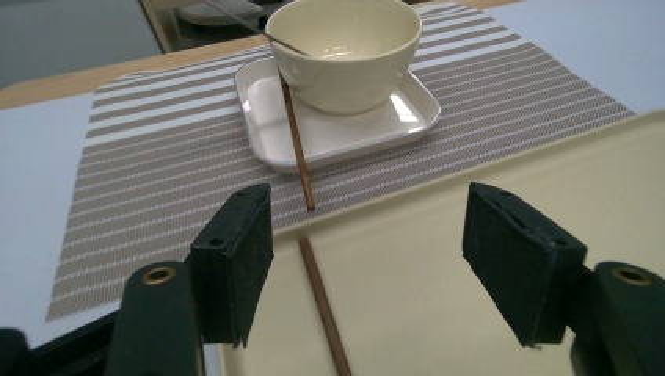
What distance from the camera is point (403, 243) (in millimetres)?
209

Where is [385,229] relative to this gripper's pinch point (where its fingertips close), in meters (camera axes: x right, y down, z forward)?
(0.023, 0.019, 0.102)

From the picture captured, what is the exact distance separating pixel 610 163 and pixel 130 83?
1.410 feet

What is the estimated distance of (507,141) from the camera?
0.875ft

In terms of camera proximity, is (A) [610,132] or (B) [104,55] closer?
(A) [610,132]

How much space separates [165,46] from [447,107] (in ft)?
4.258

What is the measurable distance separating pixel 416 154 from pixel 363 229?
83 mm

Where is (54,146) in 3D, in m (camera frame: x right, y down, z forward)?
(-0.238, -0.035, 0.287)

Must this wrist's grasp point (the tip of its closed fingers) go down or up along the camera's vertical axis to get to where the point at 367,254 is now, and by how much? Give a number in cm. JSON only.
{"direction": "down", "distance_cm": 3.3}

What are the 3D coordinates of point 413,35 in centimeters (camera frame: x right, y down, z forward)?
(6.2, -12.0, 26.5)

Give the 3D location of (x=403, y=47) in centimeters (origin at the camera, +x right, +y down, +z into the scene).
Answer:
(4.8, -9.6, 23.3)

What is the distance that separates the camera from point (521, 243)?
77 mm

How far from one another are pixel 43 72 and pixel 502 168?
1.542 m

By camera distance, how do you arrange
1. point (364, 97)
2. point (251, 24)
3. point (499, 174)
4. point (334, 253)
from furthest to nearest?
point (251, 24) > point (364, 97) > point (499, 174) > point (334, 253)

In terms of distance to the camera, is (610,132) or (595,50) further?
(595,50)

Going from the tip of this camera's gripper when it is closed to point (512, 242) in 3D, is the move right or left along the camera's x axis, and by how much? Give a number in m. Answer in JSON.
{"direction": "right", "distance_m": 0.033}

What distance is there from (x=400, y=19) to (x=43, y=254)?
1.025 feet

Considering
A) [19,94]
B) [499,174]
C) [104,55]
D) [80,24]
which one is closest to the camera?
[499,174]

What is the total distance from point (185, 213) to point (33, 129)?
0.195m

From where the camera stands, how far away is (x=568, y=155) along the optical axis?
9.85 inches

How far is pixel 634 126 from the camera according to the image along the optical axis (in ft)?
0.860

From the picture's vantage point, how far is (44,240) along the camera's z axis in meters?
0.224

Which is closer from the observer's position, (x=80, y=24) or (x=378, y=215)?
(x=378, y=215)

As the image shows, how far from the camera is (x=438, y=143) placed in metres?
0.269

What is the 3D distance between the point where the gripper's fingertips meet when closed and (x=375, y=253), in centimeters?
9.9

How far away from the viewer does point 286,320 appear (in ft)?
0.596

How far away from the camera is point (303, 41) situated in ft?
0.992
